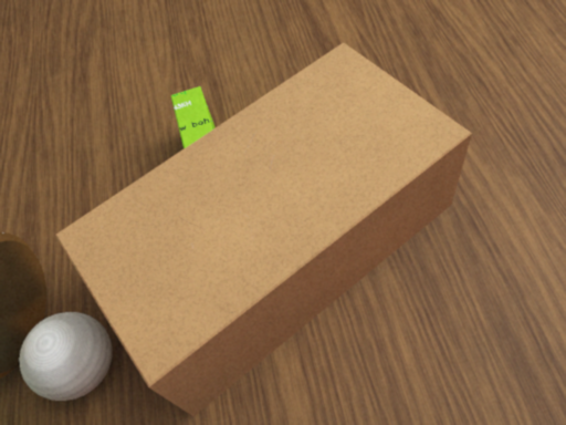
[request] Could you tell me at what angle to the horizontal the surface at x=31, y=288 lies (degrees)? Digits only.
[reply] 90
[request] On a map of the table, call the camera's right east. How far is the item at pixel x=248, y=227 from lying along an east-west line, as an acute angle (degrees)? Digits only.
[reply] 38
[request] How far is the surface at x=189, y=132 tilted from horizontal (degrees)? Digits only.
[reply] 0
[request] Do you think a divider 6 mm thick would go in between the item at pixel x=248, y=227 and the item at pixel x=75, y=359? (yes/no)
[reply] yes
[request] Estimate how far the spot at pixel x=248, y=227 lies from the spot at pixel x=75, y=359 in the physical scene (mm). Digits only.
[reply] 102
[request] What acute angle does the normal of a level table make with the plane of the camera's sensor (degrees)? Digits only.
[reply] 58
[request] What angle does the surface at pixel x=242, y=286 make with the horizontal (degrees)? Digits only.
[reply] 0
